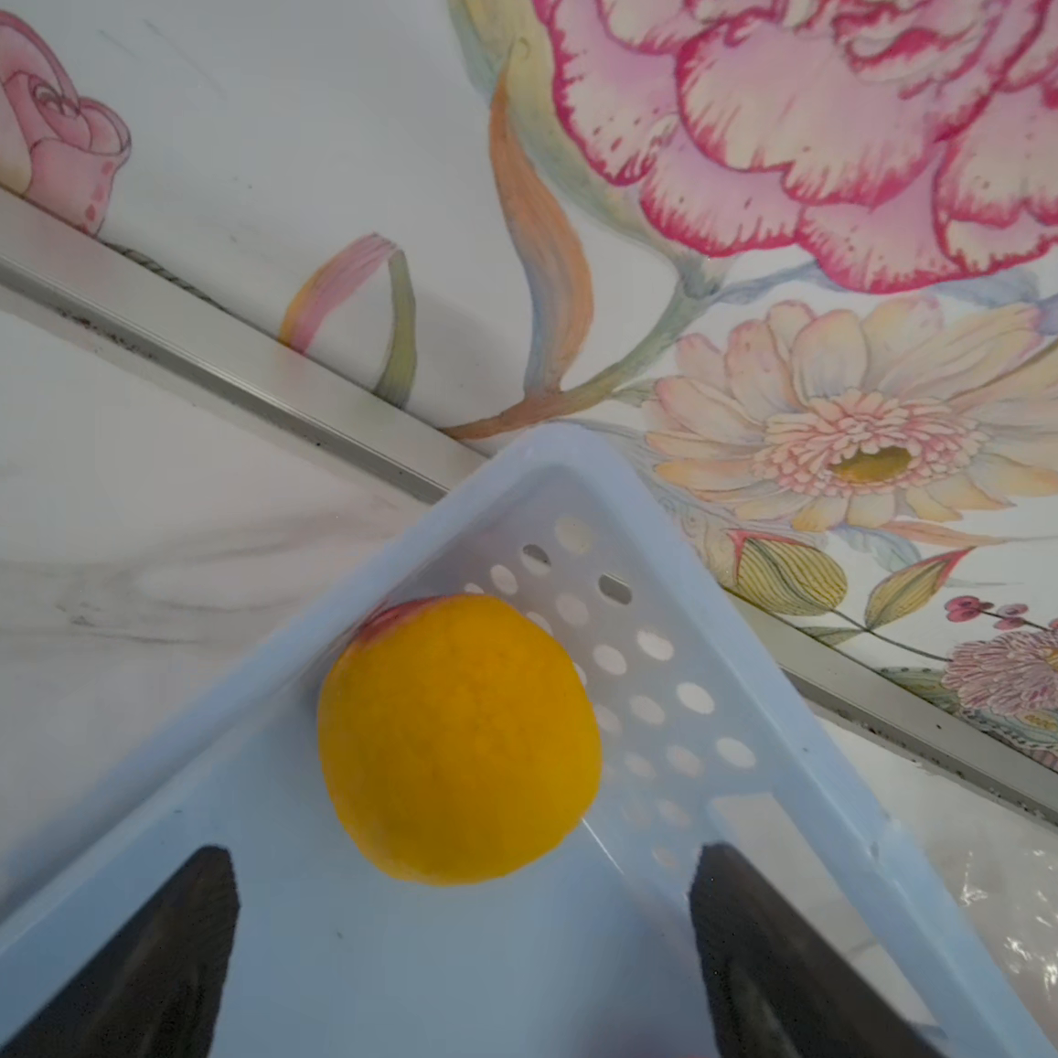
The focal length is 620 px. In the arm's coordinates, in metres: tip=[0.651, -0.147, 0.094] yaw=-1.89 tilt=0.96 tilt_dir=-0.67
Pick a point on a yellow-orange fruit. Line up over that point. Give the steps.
Yellow-orange fruit: at (458, 735)
Where the gripper would land: (340, 858)
Offset right in the image ~ 0.005 m
Offset up in the image ~ 0.023 m
Image right, in the arm's axes = (cos(yaw), sin(yaw)) = (cos(-1.89), sin(-1.89)) = (-0.314, -0.949)
Image up, in the arm's axes = (-sin(yaw), cos(yaw)) = (0.949, -0.314)
Move = offset right * image right + offset up * image up = 0.005 * (-0.314, -0.949) + 0.023 * (0.949, -0.314) = (0.020, -0.012) m
Goal = tip + move = (0.651, -0.147) + (0.020, -0.012) = (0.671, -0.159) m
Length of the move = sqrt(0.020**2 + (-0.012)**2) = 0.023 m
Lined up to begin with (within 0.02 m)? 0.023 >= 0.02, so no
